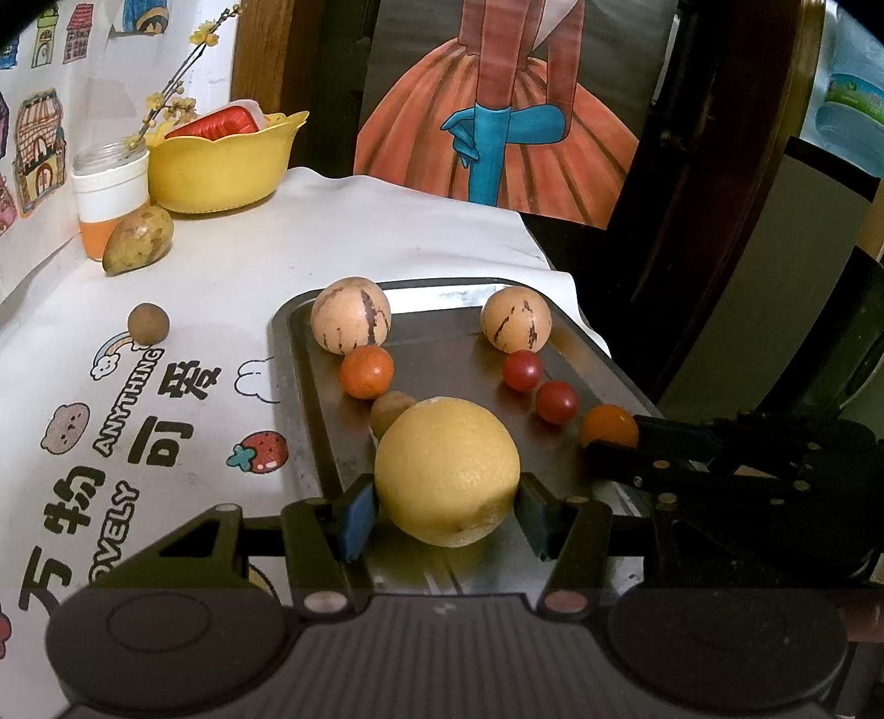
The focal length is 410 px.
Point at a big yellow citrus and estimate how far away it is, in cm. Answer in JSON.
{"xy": [446, 470], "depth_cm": 12.6}
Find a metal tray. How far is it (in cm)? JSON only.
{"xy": [299, 399], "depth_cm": 19.9}
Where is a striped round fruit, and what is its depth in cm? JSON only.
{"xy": [350, 316], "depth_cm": 21.8}
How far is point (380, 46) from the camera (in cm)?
54.7
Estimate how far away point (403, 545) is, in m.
0.159
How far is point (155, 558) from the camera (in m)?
0.062
